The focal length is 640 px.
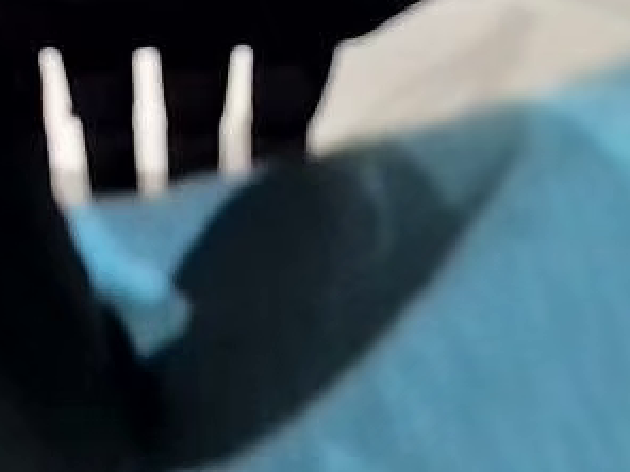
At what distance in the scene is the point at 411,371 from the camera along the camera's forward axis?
0.13 metres

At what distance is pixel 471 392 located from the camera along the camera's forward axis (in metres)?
0.13

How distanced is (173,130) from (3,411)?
63mm

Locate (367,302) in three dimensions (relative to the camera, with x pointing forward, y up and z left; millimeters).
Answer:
(126, -12, -9)

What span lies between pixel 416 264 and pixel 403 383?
0.072 feet

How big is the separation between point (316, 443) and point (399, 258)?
0.04 meters

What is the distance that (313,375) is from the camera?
0.400 feet

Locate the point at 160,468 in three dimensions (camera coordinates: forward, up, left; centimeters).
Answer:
(10.7, -3.8, 2.6)

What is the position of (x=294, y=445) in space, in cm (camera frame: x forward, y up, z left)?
(11.7, -3.6, 0.4)

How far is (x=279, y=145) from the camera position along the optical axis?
13.3 centimetres

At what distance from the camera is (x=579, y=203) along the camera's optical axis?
140 mm

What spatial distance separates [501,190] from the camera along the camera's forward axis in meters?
0.14

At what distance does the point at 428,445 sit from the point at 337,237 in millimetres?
39

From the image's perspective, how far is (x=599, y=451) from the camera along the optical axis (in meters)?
0.13

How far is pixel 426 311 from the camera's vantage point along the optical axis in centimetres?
13.0

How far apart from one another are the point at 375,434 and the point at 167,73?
7.4 centimetres

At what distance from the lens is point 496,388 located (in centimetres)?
12.9
